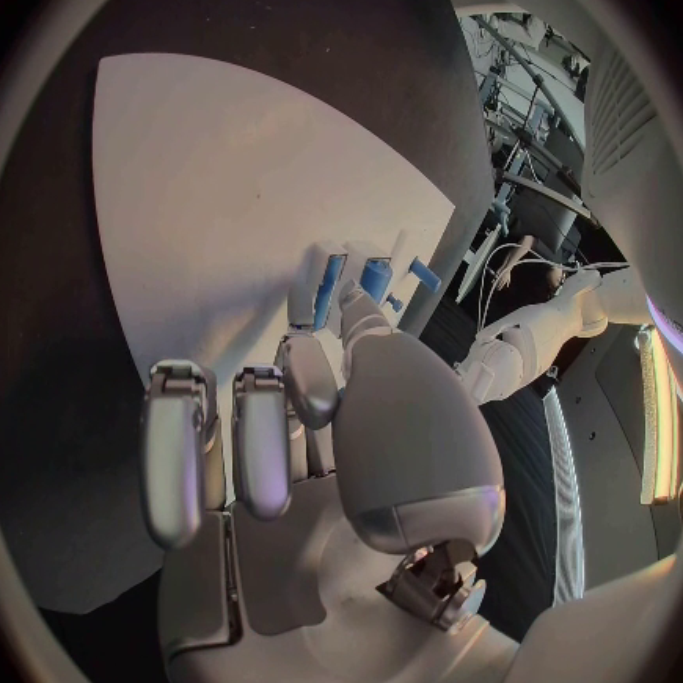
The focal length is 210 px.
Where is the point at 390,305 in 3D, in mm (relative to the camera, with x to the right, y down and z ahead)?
(67, -40, 285)

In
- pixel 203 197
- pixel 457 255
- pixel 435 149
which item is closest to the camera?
pixel 203 197

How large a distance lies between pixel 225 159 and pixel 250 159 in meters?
0.011

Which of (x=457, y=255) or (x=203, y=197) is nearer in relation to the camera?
(x=203, y=197)

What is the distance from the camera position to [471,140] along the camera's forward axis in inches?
8.14

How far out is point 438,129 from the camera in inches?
5.89

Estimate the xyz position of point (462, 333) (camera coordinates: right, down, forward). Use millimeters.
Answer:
(1240, -73, 1968)

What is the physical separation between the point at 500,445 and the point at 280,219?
5.753 ft

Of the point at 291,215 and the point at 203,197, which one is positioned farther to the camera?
the point at 291,215

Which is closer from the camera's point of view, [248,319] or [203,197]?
[203,197]

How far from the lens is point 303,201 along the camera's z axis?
0.104 metres

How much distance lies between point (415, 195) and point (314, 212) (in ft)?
0.406

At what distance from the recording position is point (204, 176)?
0.062 meters

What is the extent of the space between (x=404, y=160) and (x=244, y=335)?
0.521ft

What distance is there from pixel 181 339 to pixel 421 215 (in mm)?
243

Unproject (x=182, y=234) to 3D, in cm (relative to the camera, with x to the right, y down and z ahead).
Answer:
(-6.3, -3.5, 6.7)

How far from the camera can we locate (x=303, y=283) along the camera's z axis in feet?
0.459

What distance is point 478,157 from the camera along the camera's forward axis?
0.255 metres

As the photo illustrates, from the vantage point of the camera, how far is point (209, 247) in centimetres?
7.9

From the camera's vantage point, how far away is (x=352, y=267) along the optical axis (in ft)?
0.484

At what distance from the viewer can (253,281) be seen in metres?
0.108

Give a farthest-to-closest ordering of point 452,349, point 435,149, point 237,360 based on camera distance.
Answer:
point 452,349, point 435,149, point 237,360

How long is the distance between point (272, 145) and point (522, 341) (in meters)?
0.426
